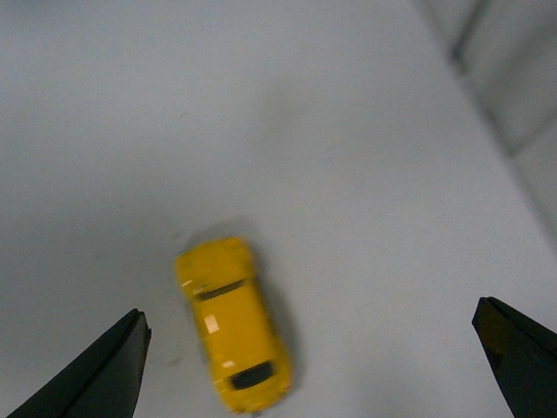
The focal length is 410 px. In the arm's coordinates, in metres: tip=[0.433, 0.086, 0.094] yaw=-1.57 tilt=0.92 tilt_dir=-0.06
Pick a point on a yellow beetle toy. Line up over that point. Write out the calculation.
Yellow beetle toy: at (232, 324)
Spot straight below the gripper: (252, 358)
Gap right in the image ≈ -0.012 m
Gap up in the image ≈ 0.019 m
Image right, in the arm's axes = (cos(yaw), sin(yaw)) = (cos(-1.57), sin(-1.57)) = (0.001, -1.000)
Image up, in the arm's axes = (-sin(yaw), cos(yaw)) = (1.000, 0.001)
Move = gap right · image right + gap up · image up = -0.012 · (0.001, -1.000) + 0.019 · (1.000, 0.001) = (0.019, 0.012) m
Target = tip + move = (0.433, 0.086) + (0.019, 0.012) = (0.452, 0.098) m
Length of the move = √(0.019² + 0.012²) = 0.022 m
Lined up to begin with (within 0.02 m)? 0.022 ≥ 0.02, so no
